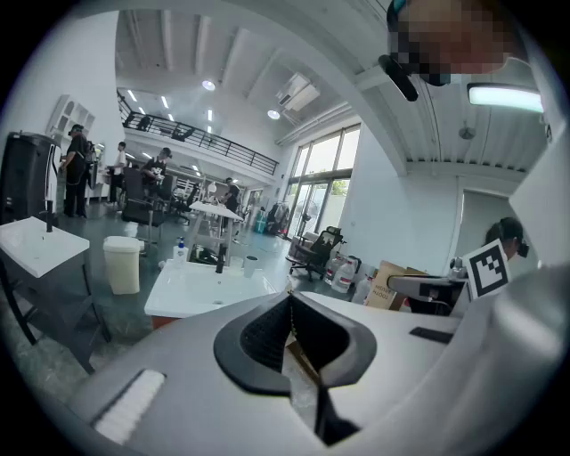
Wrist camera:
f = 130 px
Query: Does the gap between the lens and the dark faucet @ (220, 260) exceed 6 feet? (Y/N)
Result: N.
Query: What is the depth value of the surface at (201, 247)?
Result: Approximately 4.8 feet.
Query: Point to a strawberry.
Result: The camera can't see the strawberry from here.
